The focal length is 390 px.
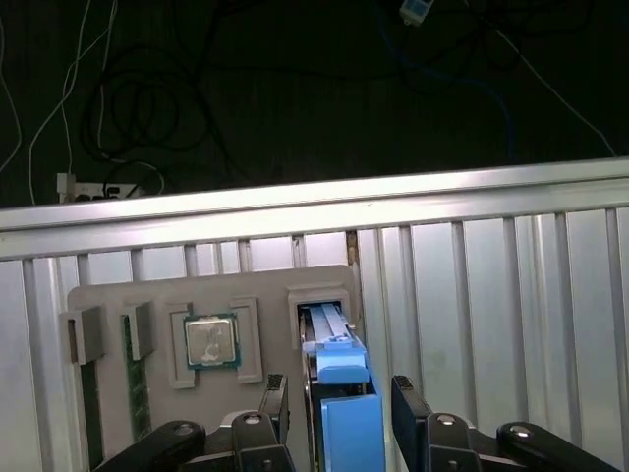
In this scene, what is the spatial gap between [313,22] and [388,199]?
1010 millimetres

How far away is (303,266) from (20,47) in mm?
1303

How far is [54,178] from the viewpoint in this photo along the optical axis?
1114 millimetres

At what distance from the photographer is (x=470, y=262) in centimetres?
29.3

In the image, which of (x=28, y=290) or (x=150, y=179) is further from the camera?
(x=150, y=179)

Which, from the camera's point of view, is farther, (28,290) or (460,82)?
(460,82)

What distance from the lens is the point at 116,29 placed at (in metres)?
1.10

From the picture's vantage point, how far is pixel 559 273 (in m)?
0.29

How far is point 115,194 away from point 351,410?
1150 millimetres

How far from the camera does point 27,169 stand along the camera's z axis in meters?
1.11

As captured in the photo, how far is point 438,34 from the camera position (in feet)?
3.66

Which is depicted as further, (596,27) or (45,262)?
(596,27)

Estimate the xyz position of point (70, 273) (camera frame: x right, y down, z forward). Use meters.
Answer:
(-0.180, 0.024, 0.284)

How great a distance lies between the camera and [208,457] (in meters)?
0.10

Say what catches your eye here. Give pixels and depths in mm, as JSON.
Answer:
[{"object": "disk", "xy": [331, 329], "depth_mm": 188}, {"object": "grey parts tray", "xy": [264, 285], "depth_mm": 282}]

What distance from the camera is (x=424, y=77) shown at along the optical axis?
3.668 ft

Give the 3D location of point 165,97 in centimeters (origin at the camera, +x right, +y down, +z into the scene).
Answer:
(-42.7, -41.1, 110.9)

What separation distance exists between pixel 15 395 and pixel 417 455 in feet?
1.01
